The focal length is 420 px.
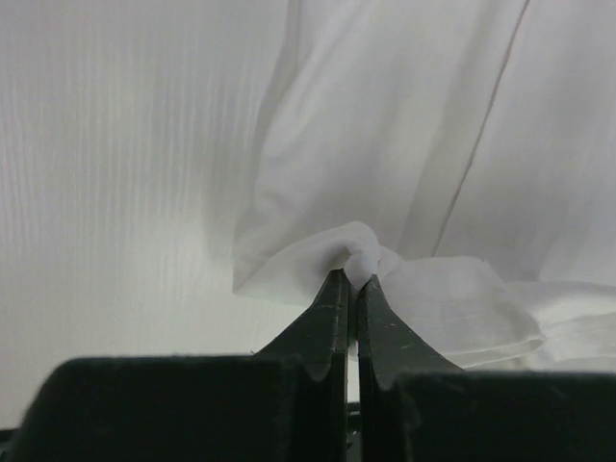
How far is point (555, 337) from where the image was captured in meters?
0.200

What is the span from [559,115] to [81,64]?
28.2 centimetres

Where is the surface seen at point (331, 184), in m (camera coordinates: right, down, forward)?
(0.014, -0.027, 0.244)

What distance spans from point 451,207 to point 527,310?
0.332 ft

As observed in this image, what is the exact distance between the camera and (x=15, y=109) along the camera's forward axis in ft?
0.650

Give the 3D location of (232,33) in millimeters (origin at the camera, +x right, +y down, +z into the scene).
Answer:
(-36, -96, 207)

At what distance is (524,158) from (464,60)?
83 mm

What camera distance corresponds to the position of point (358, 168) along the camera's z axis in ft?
0.803

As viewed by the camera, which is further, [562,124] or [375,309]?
[562,124]

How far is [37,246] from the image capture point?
0.219 m

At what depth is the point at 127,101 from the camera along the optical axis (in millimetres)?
207

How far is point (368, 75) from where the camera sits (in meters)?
0.228

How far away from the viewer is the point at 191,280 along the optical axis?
244mm

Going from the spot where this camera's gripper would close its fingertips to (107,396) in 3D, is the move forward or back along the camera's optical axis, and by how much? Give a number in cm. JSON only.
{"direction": "back", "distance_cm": 11.4}

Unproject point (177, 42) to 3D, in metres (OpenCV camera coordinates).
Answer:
(-0.061, -0.089, 0.203)

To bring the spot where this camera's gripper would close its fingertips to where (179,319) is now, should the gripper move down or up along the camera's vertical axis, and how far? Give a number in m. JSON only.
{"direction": "down", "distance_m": 0.032}

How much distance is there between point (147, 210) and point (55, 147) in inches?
1.92

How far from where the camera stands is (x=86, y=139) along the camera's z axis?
8.19 inches

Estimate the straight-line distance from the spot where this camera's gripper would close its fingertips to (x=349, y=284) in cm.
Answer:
1.6

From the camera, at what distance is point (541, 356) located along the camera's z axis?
201mm

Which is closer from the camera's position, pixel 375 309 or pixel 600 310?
pixel 375 309

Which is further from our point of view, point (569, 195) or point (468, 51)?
point (569, 195)

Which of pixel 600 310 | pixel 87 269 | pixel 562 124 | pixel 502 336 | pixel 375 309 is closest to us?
pixel 375 309

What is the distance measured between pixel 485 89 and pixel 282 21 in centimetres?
12.9

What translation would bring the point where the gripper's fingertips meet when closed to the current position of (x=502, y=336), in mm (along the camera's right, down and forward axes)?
(70, 28, 28)

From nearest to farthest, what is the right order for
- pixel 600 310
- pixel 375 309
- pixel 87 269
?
pixel 375 309 → pixel 600 310 → pixel 87 269

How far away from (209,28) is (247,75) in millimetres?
27
